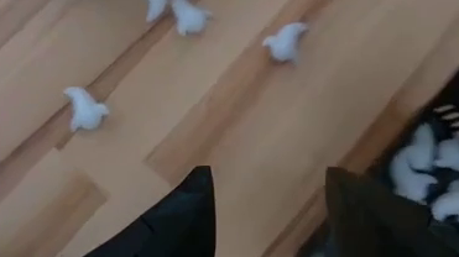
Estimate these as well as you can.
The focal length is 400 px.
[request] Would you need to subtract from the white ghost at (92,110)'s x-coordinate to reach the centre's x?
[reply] No
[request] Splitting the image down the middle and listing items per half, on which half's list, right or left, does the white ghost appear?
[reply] Left
